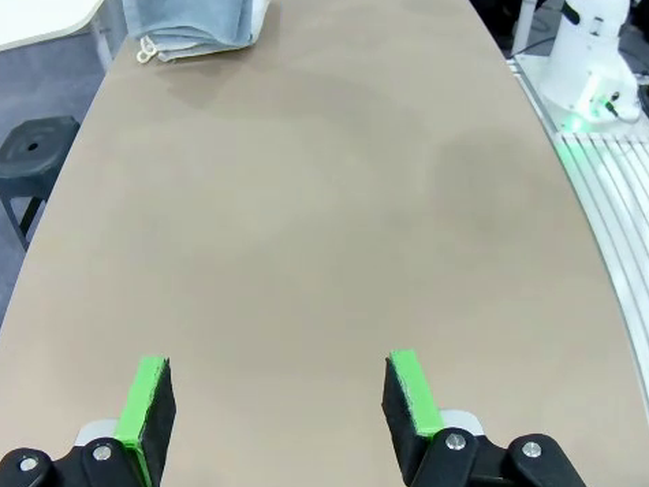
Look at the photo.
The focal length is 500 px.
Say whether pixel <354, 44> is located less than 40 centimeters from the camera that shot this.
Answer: nope
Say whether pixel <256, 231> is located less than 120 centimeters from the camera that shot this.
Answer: yep
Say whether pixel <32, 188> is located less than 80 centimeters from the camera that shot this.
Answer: nope
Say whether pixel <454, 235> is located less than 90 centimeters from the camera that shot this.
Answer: yep
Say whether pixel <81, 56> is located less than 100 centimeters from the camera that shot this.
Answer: nope
